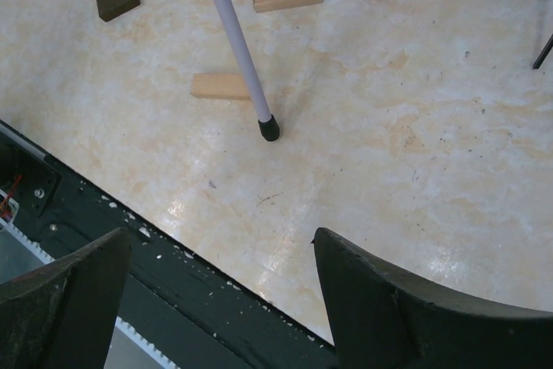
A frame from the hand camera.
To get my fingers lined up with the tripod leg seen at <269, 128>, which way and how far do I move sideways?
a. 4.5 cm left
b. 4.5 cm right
b

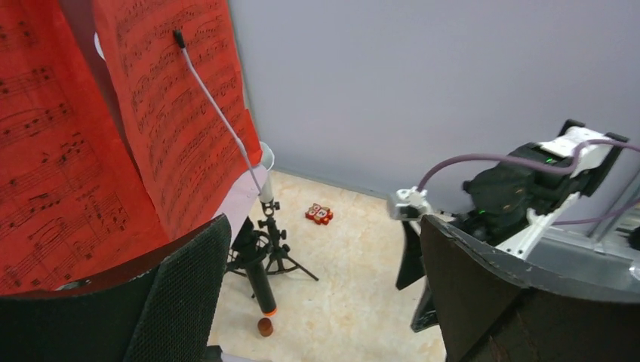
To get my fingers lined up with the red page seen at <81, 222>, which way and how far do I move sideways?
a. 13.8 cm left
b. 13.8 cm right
a

